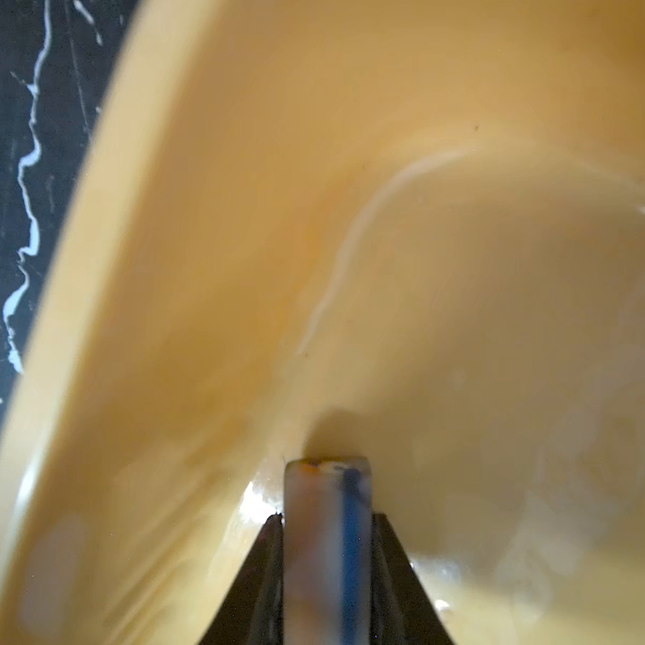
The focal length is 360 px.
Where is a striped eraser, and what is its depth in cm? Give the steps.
Position in the image: (327, 536)
Endpoints: (283, 550), (369, 551)
Span in the image = √((369 - 283)² + (551 - 550)²) = 86 px
True span ≈ 1.9 cm
Depth = focal length · true span / span in the image = 360 · 1.9 / 86 = 8.0 cm
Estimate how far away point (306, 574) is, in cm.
7.7
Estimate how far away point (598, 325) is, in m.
0.083
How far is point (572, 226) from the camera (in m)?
0.080
